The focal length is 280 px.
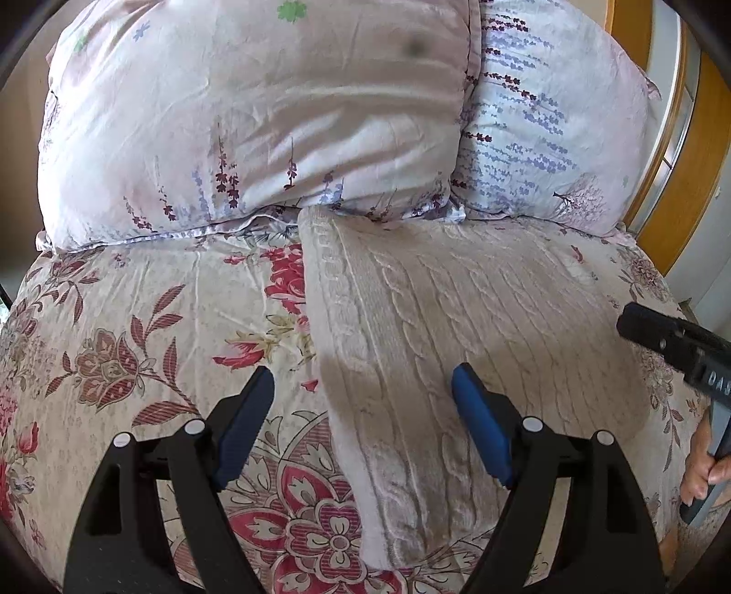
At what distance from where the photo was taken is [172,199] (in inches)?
7.69

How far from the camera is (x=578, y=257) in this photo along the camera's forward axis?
0.31m

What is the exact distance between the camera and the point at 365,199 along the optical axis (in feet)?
0.83

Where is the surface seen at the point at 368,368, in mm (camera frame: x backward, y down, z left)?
(-119, 30, -2)

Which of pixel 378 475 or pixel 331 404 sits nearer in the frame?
pixel 378 475

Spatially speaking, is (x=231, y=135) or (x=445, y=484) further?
(x=231, y=135)

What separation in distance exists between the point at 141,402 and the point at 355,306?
15.9cm

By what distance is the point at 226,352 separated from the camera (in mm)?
173

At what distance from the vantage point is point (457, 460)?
100mm

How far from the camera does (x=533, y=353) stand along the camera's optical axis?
0.14m

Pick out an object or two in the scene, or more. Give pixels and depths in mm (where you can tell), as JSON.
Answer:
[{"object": "cream cable-knit garment", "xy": [457, 329]}, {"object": "floral bedspread", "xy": [138, 347], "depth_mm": 161}]

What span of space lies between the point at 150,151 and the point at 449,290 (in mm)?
252

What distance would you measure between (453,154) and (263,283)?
0.24 meters

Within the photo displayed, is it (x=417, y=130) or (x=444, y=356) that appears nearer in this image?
(x=444, y=356)

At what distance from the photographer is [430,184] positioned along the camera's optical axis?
0.26m

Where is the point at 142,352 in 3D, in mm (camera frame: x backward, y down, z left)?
(-159, 40, 165)

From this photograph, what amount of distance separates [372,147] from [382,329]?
0.17m

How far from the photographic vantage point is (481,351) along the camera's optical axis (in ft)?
0.43
